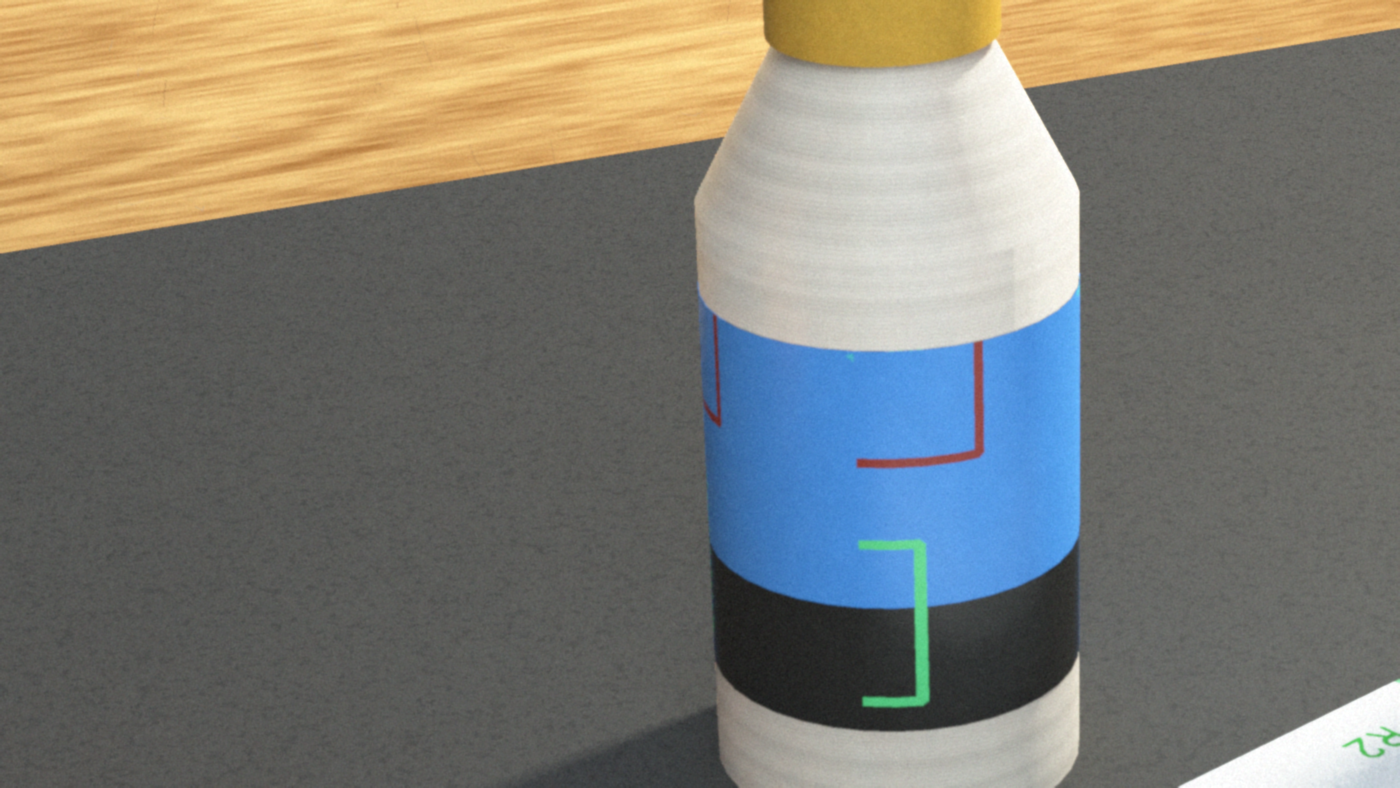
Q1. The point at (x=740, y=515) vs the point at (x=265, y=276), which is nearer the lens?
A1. point at (x=740, y=515)

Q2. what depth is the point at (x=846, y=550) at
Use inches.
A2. 18.0

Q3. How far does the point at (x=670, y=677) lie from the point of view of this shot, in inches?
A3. 20.3

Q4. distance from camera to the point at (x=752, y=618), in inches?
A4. 18.5

